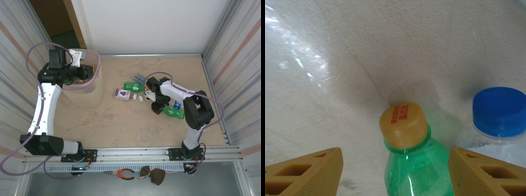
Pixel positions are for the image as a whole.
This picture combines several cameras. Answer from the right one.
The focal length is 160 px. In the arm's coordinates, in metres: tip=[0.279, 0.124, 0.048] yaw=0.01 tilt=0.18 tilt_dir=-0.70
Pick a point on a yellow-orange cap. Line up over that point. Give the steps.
Yellow-orange cap: at (401, 119)
Going straight down, the gripper lands at: (394, 148)
Gap right in the picture ≈ 0.005 m
Gap up in the picture ≈ 0.016 m
Picture right, in the arm's axes = (cos(yaw), sin(yaw)) = (cos(0.01), sin(0.01)) = (1.000, 0.010)
Picture up, in the arm's axes = (-sin(yaw), cos(yaw)) = (-0.010, 1.000)
Move = gap right × picture right + gap up × picture up = 0.005 × (1.000, 0.010) + 0.016 × (-0.010, 1.000) = (0.005, 0.016) m
New position = tip + move = (0.279, 0.124) + (0.005, 0.016) = (0.284, 0.140) m
Distance to move = √(0.005² + 0.016²) = 0.017 m
Lined up before the move (within 0.02 m)? 0.017 < 0.02, so yes
